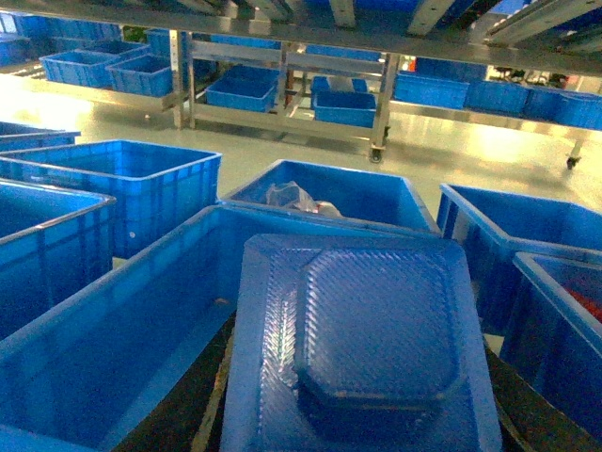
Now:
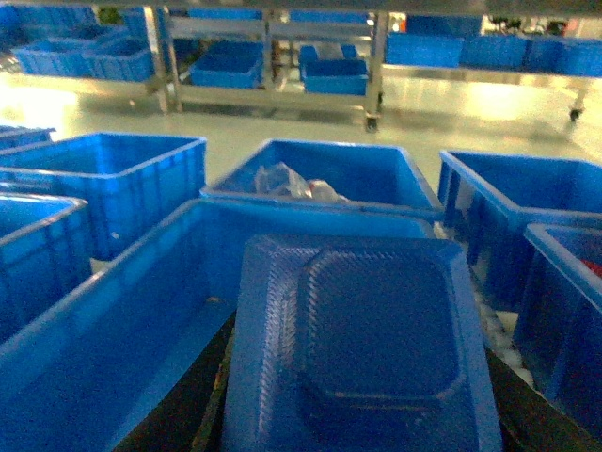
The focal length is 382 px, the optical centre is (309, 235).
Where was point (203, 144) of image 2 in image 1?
[219, 159]
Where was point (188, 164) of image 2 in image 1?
[203, 176]
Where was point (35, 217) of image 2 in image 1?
[68, 209]
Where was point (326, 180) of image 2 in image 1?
[333, 202]
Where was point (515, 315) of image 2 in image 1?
[501, 338]
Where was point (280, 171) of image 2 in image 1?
[290, 189]
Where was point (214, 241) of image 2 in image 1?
[228, 245]
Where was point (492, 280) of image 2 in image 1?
[481, 305]
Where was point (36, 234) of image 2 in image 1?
[73, 221]
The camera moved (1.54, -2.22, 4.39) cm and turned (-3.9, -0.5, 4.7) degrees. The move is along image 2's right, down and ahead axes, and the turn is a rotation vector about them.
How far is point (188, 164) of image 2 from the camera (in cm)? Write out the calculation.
In image 1: (203, 176)
Lens distortion: small
Corrected for the turn = (203, 176) rotated by (3.9, 0.5, -4.7) degrees = (200, 158)
Parallax in x = 200 − 188 = 12 px
Pixels from centre = 200 − 309 = -109 px
Depth = (focal length × move right − pixels from centre × move ahead) / parallax = (382 × 1.54 − (-109) × 4.39) / 12 = (588.28 − (-478.51)) / 12 = 1066.79 / 12 = 88.9 cm
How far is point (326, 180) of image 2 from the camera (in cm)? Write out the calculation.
In image 1: (333, 202)
Lens distortion: small
Corrected for the turn = (333, 202) rotated by (3.9, 0.5, -4.7) degrees = (333, 174)
Parallax in x = 333 − 326 = 7 px, too small to triangulate
Depth by eye ≈ 95.8 cm
